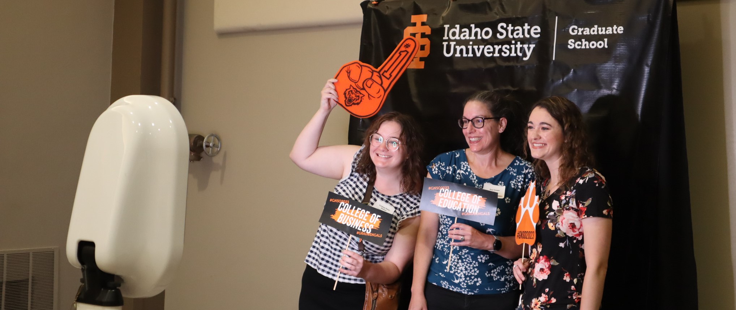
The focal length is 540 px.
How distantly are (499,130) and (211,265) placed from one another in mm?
2063

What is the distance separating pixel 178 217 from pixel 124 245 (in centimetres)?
9

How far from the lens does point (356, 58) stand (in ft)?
9.91

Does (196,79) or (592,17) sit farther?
(196,79)

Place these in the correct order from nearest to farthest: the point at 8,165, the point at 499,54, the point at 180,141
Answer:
1. the point at 180,141
2. the point at 499,54
3. the point at 8,165

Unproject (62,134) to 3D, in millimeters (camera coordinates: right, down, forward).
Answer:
(-1893, -130, 3363)

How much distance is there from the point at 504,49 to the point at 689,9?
0.80 metres

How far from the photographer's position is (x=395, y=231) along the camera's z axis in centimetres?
220

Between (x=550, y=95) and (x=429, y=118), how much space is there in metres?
0.57

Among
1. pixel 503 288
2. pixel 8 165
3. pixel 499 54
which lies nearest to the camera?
pixel 503 288

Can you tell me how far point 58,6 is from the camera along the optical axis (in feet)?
11.0

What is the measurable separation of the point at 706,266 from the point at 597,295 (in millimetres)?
876

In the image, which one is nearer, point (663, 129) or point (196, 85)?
point (663, 129)

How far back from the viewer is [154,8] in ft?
11.4

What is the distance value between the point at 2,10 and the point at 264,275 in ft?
6.95

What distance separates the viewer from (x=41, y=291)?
321 cm

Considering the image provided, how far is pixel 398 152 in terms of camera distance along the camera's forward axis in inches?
86.2

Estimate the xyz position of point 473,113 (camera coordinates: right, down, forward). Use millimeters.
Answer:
(425, -166, 2184)

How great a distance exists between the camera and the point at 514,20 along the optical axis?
2.48 metres

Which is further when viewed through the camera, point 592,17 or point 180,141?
point 592,17

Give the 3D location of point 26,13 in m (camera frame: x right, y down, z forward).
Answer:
(-2.00, -0.83, 3.18)

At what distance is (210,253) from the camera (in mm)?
3385

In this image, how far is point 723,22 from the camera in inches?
90.6
